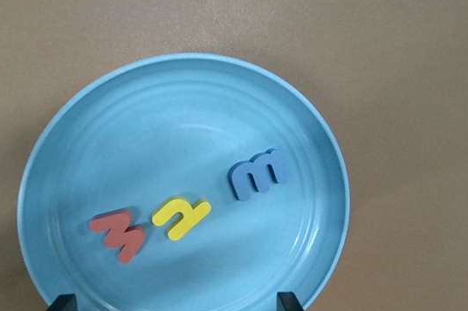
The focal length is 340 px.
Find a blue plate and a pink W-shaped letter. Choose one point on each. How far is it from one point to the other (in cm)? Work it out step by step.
Blue plate: pixel (158, 130), depth ≈ 20.4 cm
Pink W-shaped letter: pixel (123, 236), depth ≈ 21.1 cm
Gap across the image ≈ 6.9 cm
Depth gap = 21.1 - 20.4 = 0.7 cm
Total distance = √(gap across the image² + depth gap²) = √(6.9² + 0.7²) = 6.9 cm
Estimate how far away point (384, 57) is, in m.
0.214
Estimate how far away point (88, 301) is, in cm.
21.7
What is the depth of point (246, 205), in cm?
22.3
